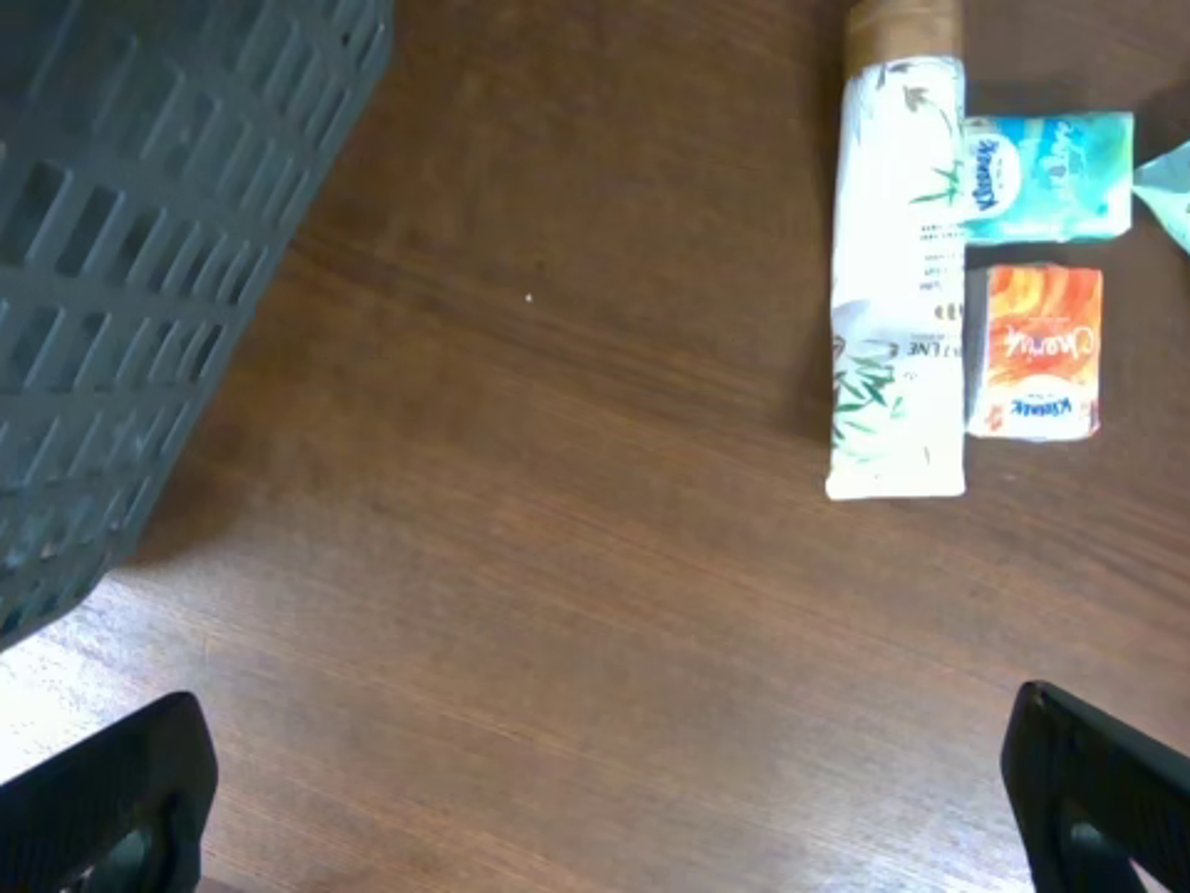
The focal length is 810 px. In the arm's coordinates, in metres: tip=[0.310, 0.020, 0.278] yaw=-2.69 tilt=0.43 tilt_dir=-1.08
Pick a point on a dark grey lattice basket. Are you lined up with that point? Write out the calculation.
Dark grey lattice basket: pixel (80, 147)
Where the gripper would land: (622, 503)
Gap right in the image ≈ -0.136 m
Gap up in the image ≈ 0.105 m
Image right, in the arm's axes = (cos(yaw), sin(yaw)) = (cos(-2.69), sin(-2.69)) = (-0.900, -0.436)
Image up, in the arm's axes = (-sin(yaw), cos(yaw)) = (0.436, -0.900)
Move = gap right * image right + gap up * image up = -0.136 * (-0.900, -0.436) + 0.105 * (0.436, -0.900) = (0.168, -0.035) m
Goal = tip + move = (0.310, 0.020) + (0.168, -0.035) = (0.478, -0.015) m
Length of the move = sqrt(0.168^2 + (-0.035)^2) = 0.172 m
Lined up (within 0.02 m)? 0.172 >= 0.02, so no
